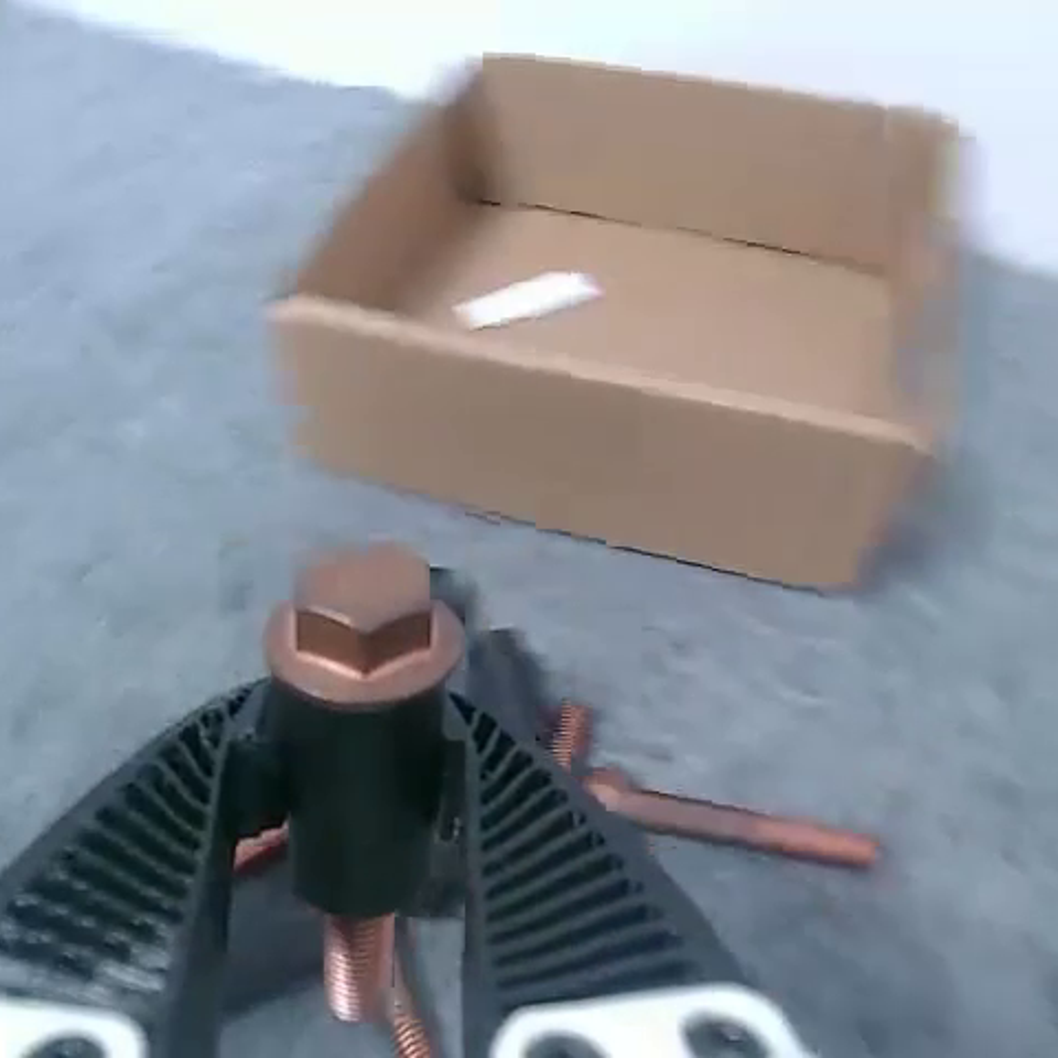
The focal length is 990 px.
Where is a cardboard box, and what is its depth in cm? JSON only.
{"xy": [739, 408], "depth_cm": 26.2}
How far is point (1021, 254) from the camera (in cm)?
42.2
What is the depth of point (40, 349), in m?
0.39
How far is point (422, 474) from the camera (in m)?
0.32
